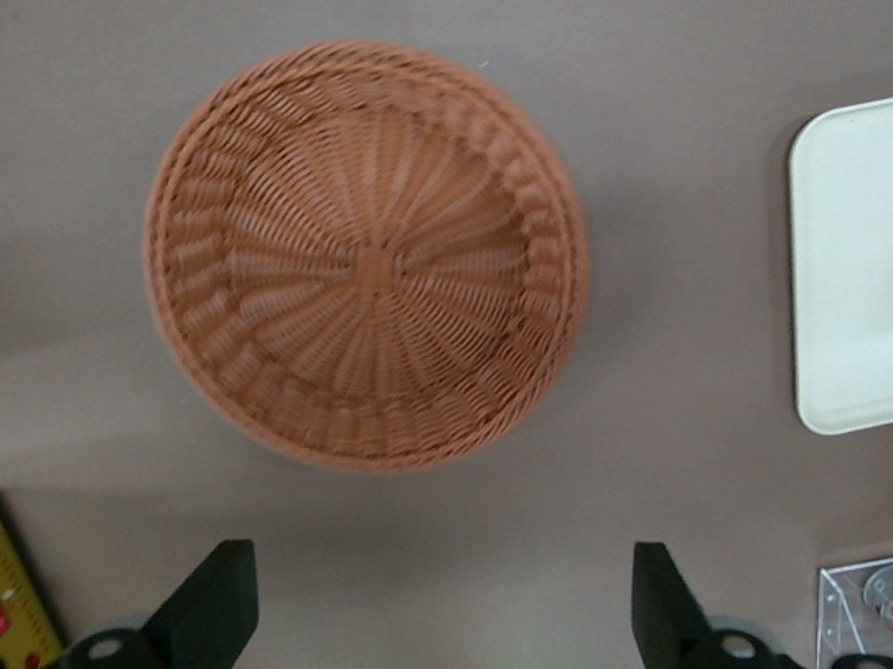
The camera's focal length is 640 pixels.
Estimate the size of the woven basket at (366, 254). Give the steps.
Actual size ≈ 28.5 cm
Edge pixels: (147, 257), (585, 257)
Size in the image = 585 − 147 = 438 px
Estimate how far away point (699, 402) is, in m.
0.536
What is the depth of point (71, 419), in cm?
50.5
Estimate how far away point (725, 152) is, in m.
0.467
